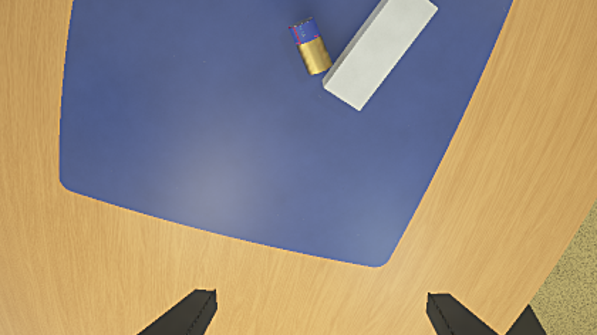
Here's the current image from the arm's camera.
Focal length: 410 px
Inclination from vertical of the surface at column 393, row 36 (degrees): 90 degrees
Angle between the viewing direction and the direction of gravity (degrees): 29 degrees
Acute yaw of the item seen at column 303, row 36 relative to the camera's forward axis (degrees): 21 degrees
